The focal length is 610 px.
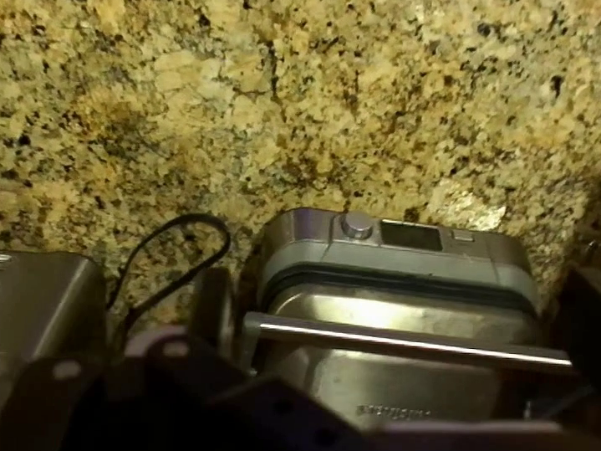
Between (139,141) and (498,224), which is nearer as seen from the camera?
(139,141)

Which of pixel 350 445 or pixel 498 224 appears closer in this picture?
pixel 350 445

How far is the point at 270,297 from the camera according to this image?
23.88 inches

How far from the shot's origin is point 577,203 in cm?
68.8

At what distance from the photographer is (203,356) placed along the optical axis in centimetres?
11.3

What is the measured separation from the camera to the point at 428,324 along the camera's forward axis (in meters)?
0.587

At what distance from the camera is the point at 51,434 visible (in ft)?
0.294

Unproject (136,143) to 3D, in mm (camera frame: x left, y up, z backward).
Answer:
(170, 85, -633)

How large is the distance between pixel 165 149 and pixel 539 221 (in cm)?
42.0

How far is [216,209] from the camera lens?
0.670m

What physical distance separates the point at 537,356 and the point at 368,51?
0.322 m

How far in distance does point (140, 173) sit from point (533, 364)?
1.396 ft

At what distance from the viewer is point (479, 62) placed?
0.614m

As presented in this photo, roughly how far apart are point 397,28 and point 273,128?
15.4cm

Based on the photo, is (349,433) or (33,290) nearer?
(349,433)

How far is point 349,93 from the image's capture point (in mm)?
621

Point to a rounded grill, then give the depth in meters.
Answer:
(406, 304), 0.590 meters

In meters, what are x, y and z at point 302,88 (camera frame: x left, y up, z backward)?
(-0.001, 0.137, -0.616)

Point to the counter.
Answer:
(249, 92)
